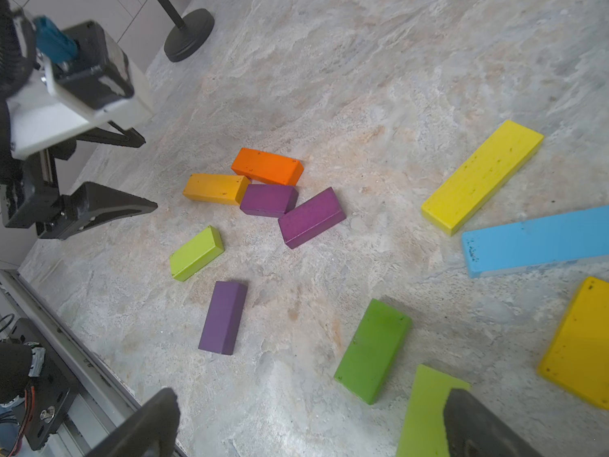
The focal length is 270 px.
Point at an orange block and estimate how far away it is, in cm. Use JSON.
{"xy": [265, 167], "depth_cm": 30.6}
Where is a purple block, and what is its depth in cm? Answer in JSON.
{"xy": [305, 221], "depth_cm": 25.5}
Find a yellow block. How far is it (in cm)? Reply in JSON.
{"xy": [512, 143], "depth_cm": 20.3}
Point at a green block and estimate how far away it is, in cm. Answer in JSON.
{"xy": [365, 364], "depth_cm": 19.0}
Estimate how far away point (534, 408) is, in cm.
15.6
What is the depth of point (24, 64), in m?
0.15
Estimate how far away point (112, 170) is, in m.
0.49
